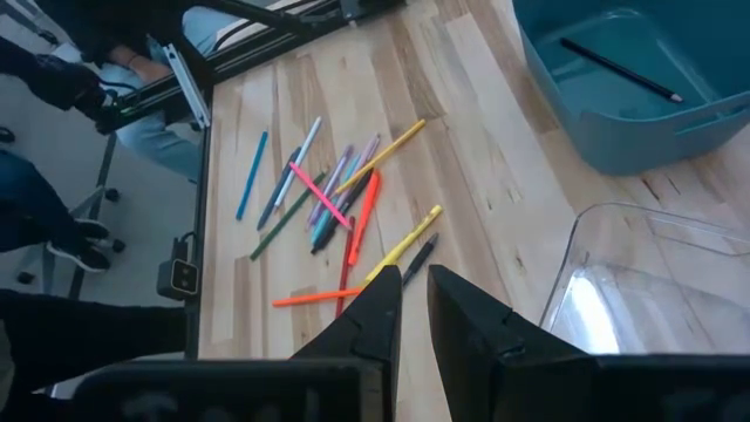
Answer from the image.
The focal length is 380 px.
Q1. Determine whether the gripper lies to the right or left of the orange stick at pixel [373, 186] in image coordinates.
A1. right

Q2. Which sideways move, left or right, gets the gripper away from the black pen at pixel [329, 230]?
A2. right

